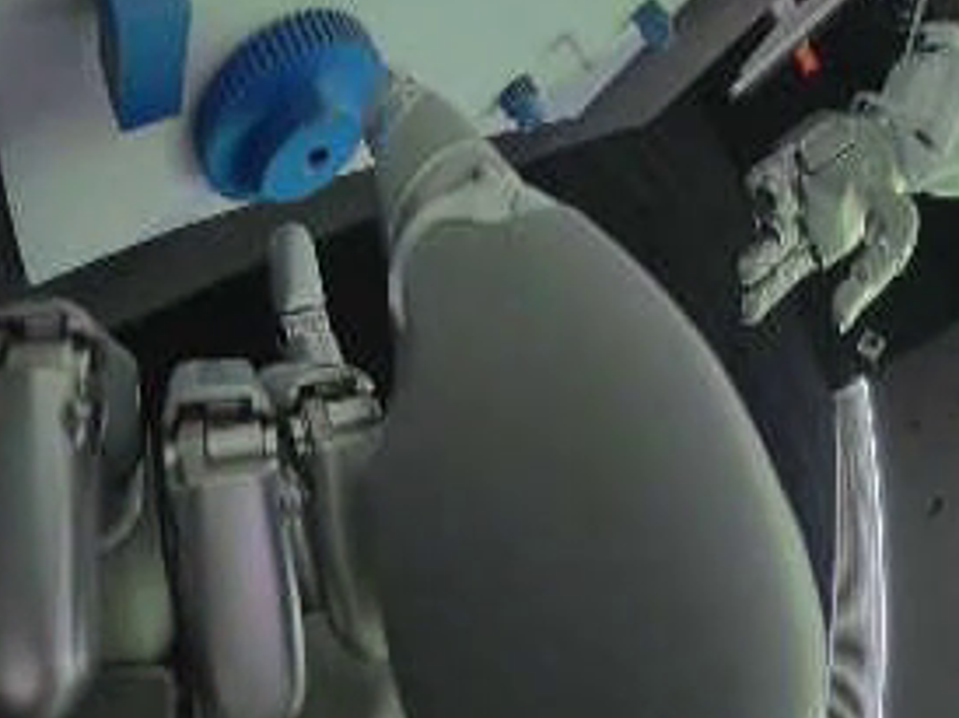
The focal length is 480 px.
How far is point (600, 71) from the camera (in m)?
0.32
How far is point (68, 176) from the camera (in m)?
0.10
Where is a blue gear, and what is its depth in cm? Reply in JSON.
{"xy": [285, 113], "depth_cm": 11.6}
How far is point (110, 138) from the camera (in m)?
0.10
